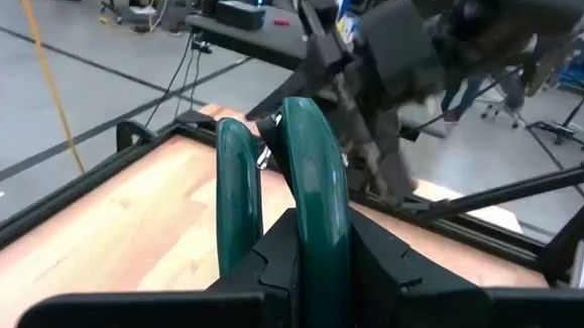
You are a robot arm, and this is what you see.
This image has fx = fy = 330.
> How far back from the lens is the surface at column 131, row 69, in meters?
2.944 meters or so.
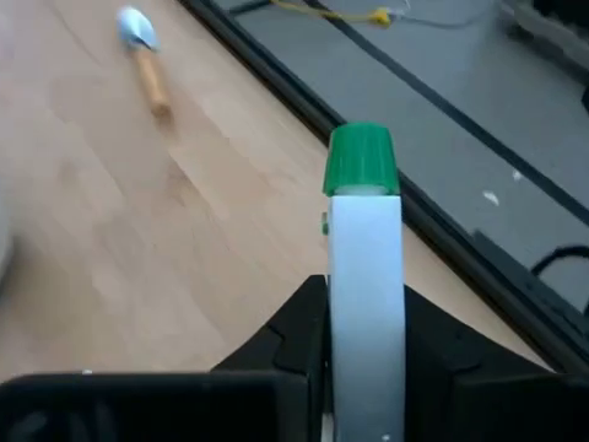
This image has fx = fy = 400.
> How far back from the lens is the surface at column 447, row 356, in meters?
0.061 meters or so.
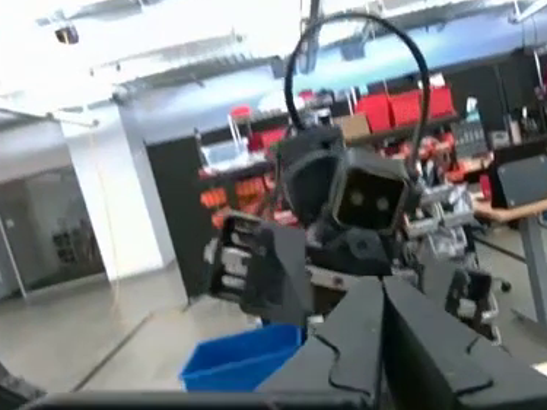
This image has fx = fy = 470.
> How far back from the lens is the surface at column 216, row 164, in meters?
2.594 meters or so.
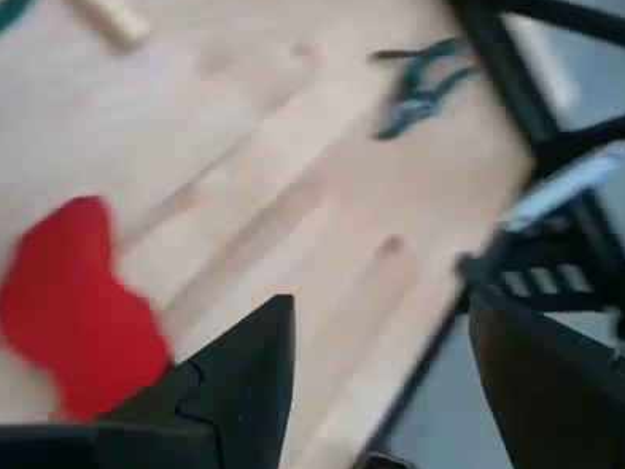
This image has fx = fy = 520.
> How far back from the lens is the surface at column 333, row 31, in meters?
0.427 meters or so.
